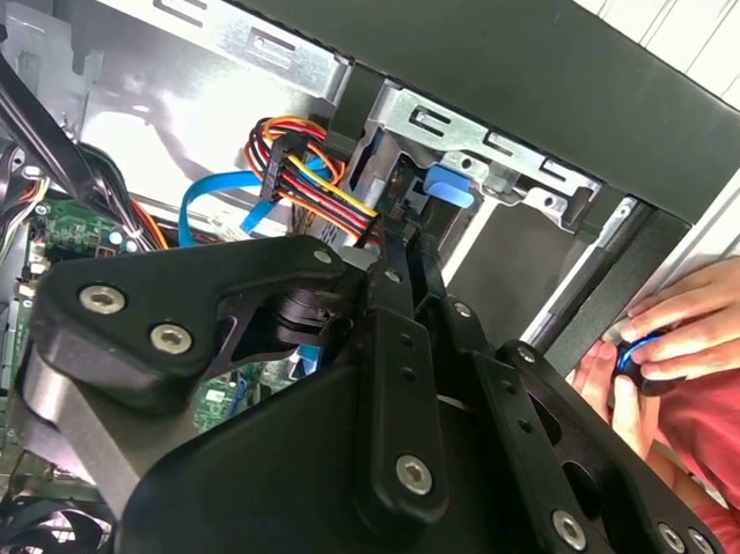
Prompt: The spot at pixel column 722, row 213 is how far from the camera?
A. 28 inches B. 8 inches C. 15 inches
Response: C.

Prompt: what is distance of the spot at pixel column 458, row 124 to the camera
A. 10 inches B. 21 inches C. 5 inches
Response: C.

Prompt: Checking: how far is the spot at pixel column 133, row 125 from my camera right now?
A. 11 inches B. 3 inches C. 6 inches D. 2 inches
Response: A.

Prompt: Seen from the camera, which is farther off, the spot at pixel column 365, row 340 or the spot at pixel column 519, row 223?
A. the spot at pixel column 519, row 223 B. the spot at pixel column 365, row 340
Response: A.

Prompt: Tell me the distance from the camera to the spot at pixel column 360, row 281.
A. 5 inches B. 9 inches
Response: A.

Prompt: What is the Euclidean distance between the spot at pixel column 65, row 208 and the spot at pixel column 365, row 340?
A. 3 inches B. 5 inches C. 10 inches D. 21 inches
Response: C.

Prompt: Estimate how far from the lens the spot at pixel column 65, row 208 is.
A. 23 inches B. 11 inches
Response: B.

